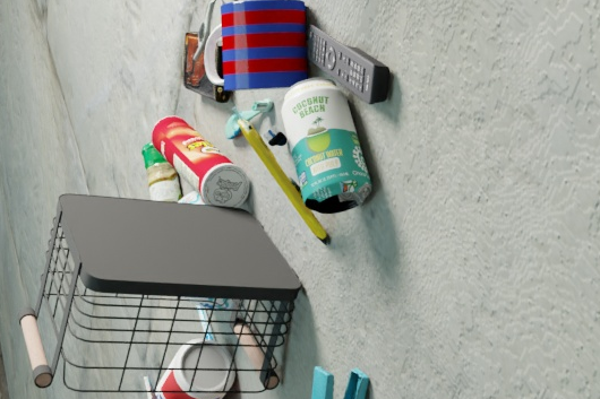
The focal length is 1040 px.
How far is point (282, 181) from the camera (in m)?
0.85
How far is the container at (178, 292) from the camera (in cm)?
99.4
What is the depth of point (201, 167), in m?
1.14
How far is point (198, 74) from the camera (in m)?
1.16
